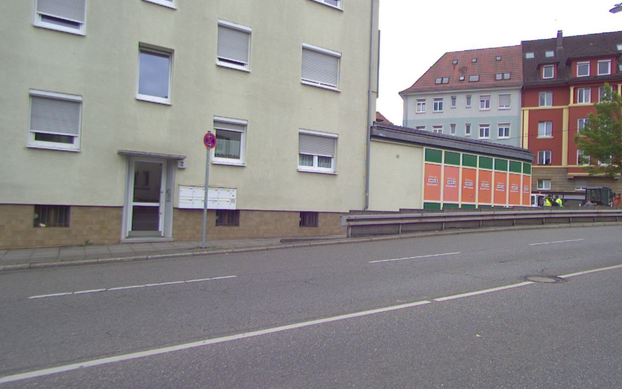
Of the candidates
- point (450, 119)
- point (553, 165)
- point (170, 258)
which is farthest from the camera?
point (450, 119)

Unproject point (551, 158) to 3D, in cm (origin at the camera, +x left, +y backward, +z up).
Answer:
(-2759, -4569, 400)

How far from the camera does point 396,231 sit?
1358cm

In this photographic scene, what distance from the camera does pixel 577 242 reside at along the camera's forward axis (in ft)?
37.4

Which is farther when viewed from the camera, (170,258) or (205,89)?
(205,89)

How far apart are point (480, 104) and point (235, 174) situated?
47.8m

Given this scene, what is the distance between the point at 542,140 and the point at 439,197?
3600cm

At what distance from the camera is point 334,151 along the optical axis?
14970mm

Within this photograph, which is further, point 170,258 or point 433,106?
point 433,106

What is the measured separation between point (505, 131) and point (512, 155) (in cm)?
3685

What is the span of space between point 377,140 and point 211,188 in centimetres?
684

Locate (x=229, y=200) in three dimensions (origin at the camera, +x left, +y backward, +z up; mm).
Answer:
(2509, -12828, -190)

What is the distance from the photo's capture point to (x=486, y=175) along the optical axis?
63.0ft

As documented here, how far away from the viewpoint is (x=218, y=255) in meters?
9.55

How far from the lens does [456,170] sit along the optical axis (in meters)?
18.2

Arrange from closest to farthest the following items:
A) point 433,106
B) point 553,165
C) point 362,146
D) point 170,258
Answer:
point 170,258 → point 362,146 → point 553,165 → point 433,106

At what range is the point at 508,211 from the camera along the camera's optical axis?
17105 millimetres

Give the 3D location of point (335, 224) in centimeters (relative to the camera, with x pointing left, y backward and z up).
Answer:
(-89, -1498, -106)

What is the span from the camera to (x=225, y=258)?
30.2 ft

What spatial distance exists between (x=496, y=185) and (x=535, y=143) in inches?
1265

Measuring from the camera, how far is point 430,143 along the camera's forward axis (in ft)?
56.8

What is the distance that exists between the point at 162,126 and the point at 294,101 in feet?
14.5

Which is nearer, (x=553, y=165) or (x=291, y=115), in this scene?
(x=291, y=115)
